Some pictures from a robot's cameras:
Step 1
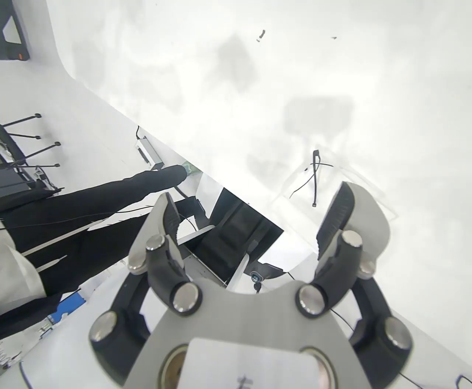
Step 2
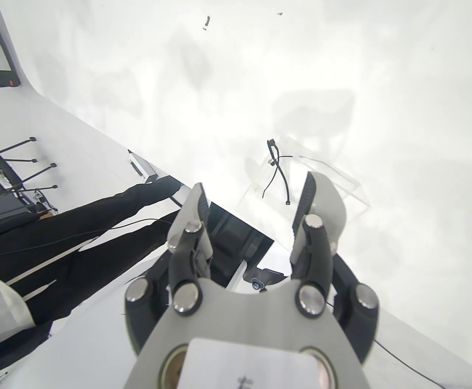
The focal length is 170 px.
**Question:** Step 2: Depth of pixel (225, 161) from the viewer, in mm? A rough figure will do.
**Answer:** 222 mm

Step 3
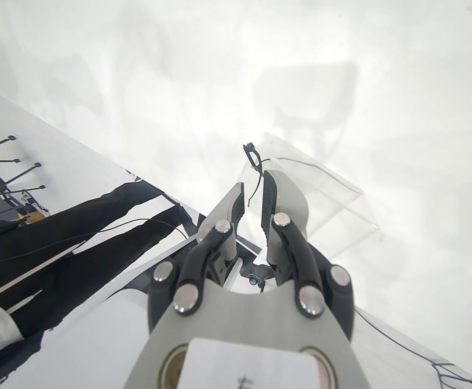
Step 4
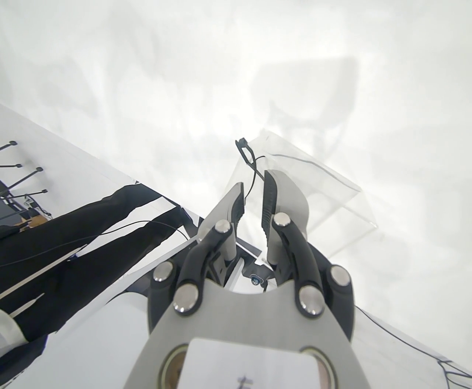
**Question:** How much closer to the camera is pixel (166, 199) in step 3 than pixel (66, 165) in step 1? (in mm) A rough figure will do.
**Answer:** 1016 mm

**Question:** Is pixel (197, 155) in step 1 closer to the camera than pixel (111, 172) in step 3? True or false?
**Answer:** true

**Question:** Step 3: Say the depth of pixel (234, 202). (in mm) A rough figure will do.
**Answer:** 104 mm

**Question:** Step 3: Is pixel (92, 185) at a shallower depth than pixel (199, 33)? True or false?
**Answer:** false

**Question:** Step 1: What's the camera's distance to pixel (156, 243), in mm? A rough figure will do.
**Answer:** 79 mm

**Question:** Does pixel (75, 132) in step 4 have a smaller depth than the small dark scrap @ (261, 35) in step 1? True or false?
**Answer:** false

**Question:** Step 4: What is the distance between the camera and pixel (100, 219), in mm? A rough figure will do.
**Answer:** 692 mm

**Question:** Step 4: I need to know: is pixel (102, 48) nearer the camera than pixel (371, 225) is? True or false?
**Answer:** false

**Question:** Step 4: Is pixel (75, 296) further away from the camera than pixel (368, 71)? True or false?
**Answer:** true

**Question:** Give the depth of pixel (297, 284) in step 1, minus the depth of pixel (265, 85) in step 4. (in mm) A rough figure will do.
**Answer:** -62 mm

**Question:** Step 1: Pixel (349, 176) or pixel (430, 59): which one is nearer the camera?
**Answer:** pixel (430, 59)

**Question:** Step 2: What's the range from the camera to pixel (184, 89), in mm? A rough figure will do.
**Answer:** 209 mm

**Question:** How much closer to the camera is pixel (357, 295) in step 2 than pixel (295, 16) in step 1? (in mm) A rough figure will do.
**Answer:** 101 mm

